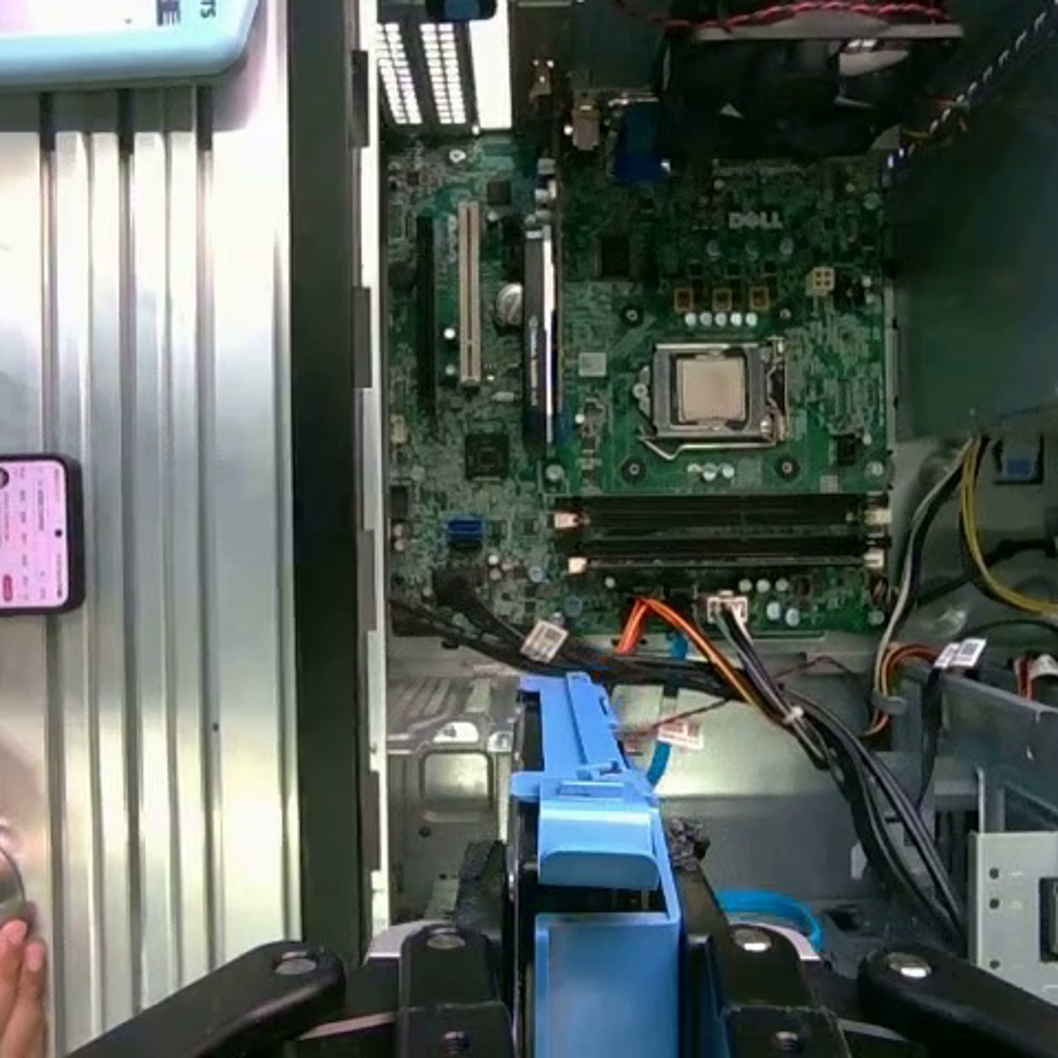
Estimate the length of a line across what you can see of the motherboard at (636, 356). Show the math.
True size ~ 20.8 cm
Opposite edges: (634, 596), (639, 164)
Size in the image = sqrt((639 - 634)**2 + (596 - 164)**2) = 432 px
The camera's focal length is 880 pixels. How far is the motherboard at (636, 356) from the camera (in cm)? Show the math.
Depth = focal length * true size / size in the image = 880 * 20.8 / 432 = 42.4 cm
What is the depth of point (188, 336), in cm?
44.2
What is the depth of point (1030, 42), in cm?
31.1
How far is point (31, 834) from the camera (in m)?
0.446
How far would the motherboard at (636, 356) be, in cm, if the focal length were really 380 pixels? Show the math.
Depth = focal length * true size / size in the image = 380 * 20.8 / 432 = 18.3 cm
